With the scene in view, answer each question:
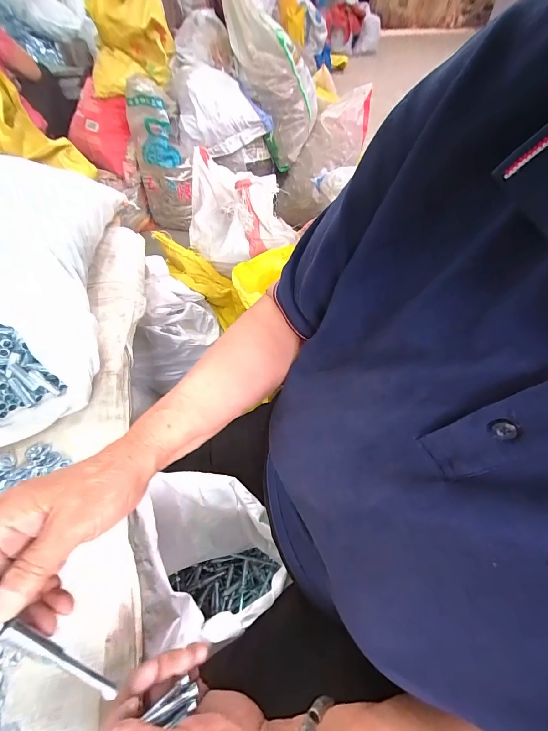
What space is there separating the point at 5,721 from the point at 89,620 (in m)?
0.075

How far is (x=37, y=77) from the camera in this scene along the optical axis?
1421 millimetres

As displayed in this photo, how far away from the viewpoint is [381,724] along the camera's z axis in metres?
0.238

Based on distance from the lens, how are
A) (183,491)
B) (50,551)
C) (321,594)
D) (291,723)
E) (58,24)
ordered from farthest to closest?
(58,24), (183,491), (321,594), (291,723), (50,551)

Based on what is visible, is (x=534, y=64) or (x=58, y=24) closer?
(x=534, y=64)

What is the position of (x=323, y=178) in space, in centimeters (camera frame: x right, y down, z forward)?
(13.6, -51.4, 89.2)

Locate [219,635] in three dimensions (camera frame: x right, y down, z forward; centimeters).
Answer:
(-6.5, 32.7, 39.2)

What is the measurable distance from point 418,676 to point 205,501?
37.1cm

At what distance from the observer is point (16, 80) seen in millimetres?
1394

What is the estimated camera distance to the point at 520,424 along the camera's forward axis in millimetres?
157

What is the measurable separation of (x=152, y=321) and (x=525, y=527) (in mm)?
727

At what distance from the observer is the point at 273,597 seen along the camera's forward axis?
430 millimetres

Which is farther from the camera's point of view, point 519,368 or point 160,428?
point 160,428

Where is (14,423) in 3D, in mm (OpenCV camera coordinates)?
(-324, 72, 404)

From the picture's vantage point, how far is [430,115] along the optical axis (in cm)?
17.4

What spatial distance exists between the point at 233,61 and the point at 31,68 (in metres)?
0.869

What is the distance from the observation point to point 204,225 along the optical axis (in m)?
0.911

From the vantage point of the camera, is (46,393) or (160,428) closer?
(160,428)

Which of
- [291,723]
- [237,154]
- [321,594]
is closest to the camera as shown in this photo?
[291,723]

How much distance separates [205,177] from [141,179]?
0.693 meters

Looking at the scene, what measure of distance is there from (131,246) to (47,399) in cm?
37.8

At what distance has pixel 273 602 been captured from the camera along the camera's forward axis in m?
0.422

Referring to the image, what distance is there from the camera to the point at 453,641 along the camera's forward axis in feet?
0.624
